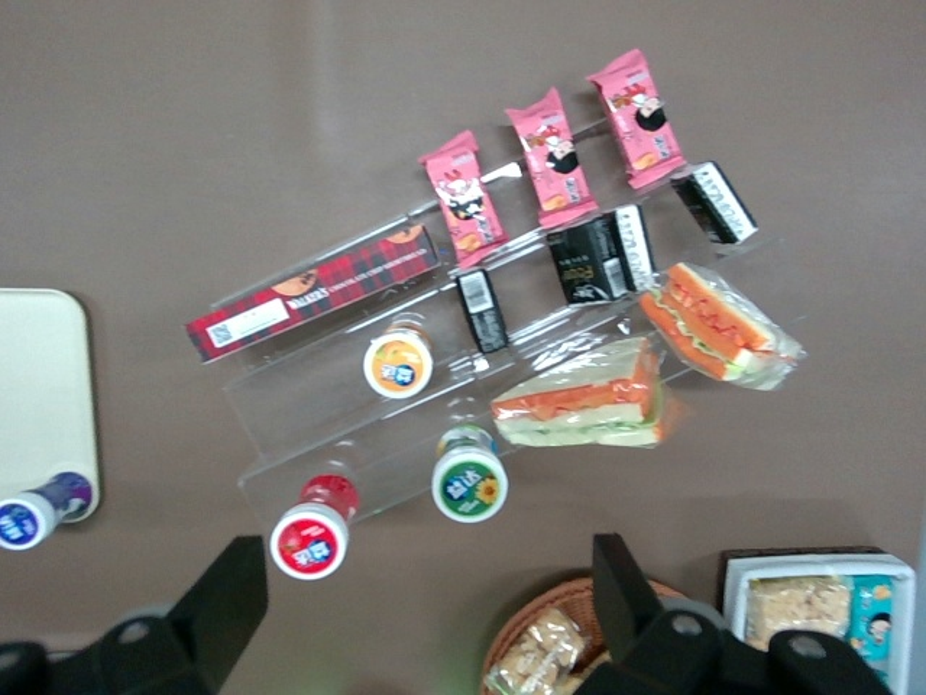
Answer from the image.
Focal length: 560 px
How much left-right adjustment before the fingers are lined up with the small jar at x=310, y=539? Roughly is fine.
=> Left 11 cm
Is 10 cm more than the distance from the fingertips to the sandwich at x=715, y=329? Yes or no?
=> No
how far forward along the gripper's pointing direction is the small jar at x=310, y=539 relative to the finger tips
Roughly is fine.
=> ~24 cm
